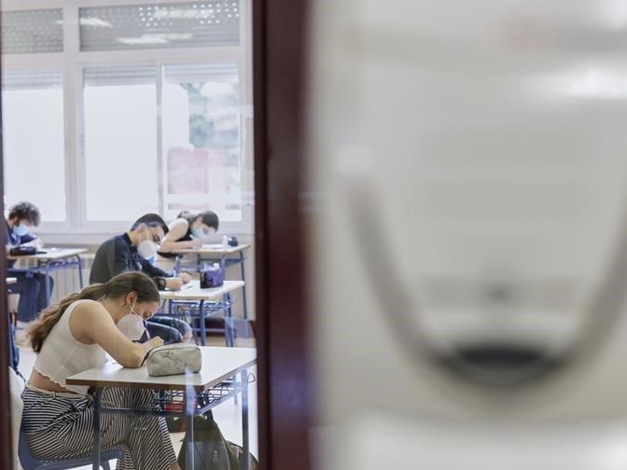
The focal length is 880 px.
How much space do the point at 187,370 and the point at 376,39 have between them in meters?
2.47

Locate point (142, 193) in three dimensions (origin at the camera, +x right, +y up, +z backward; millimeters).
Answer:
(-1271, 308, -6523)

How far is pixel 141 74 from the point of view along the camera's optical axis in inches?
255

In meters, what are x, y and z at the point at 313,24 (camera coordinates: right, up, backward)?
(0.00, 0.09, -0.39)

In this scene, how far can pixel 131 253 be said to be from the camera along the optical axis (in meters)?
3.61

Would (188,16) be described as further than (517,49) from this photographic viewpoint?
Yes

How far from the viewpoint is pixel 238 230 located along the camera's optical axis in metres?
6.15

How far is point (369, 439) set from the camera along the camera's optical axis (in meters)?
0.36

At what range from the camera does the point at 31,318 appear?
17.0 ft

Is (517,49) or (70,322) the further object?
(70,322)

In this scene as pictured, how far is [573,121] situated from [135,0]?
251 inches

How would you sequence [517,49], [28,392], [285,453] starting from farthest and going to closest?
[28,392]
[285,453]
[517,49]

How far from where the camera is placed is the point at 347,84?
1.13 feet

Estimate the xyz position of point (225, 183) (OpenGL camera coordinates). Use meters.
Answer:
(-0.62, 0.37, -6.21)

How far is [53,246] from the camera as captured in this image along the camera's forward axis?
6.73 m

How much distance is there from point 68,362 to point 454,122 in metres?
2.64

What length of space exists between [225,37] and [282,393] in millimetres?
5724

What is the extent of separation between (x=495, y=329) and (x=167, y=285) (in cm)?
386

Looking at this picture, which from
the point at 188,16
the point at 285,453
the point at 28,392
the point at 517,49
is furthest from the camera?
the point at 188,16

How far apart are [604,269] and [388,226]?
0.09 metres

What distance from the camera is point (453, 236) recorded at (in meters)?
0.34

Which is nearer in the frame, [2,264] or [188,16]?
[2,264]

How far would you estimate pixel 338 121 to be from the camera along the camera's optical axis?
350 mm
